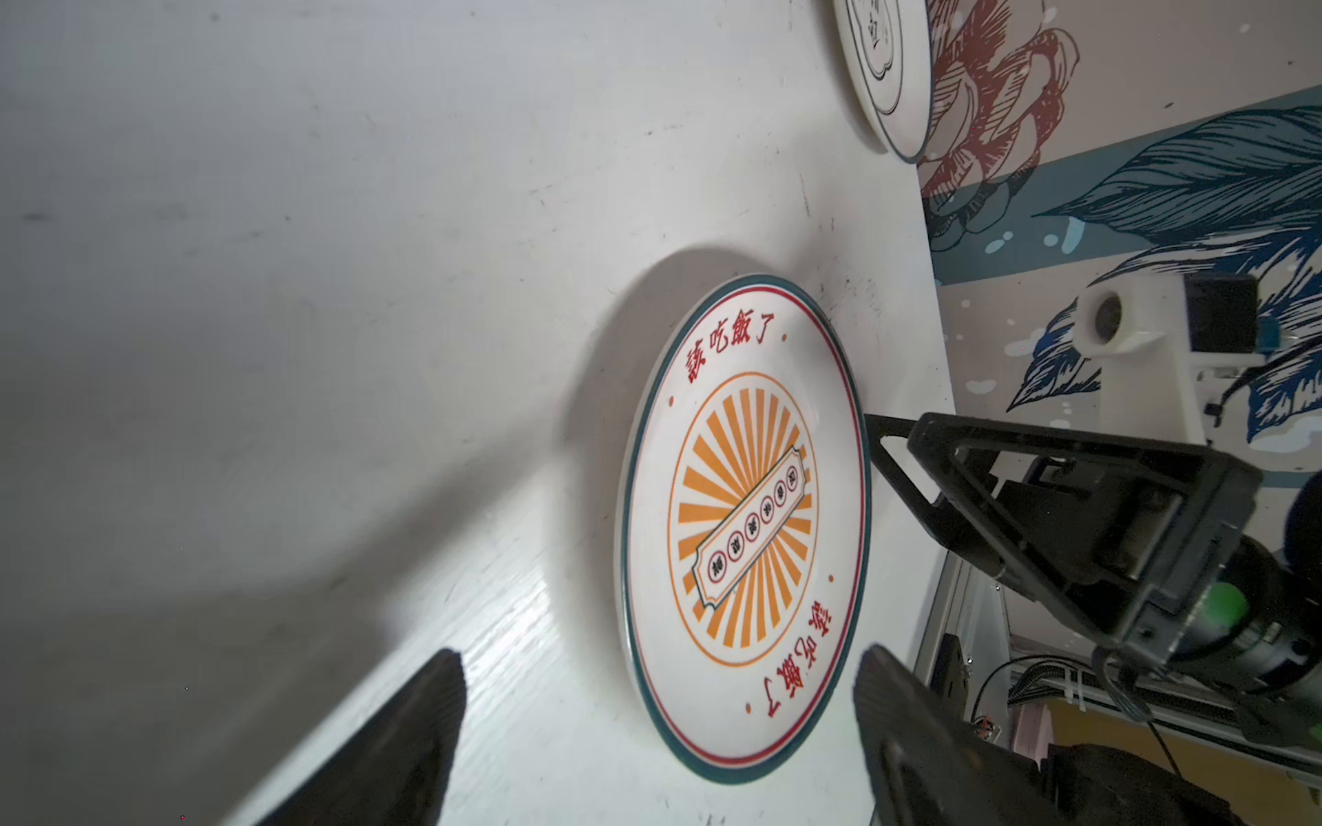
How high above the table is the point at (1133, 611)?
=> 4.7 inches
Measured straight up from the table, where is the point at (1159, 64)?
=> 5.7 inches
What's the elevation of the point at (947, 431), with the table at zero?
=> 2.8 inches
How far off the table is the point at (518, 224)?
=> 0.0 inches
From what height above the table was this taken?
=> 4.5 inches
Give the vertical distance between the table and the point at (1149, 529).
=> 4.8 inches
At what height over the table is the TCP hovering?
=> 1.8 inches
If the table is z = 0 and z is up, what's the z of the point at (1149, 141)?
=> 5.5 inches
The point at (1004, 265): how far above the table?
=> 1.8 inches
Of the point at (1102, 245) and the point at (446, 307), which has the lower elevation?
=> the point at (446, 307)
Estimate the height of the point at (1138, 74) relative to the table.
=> 5.3 inches
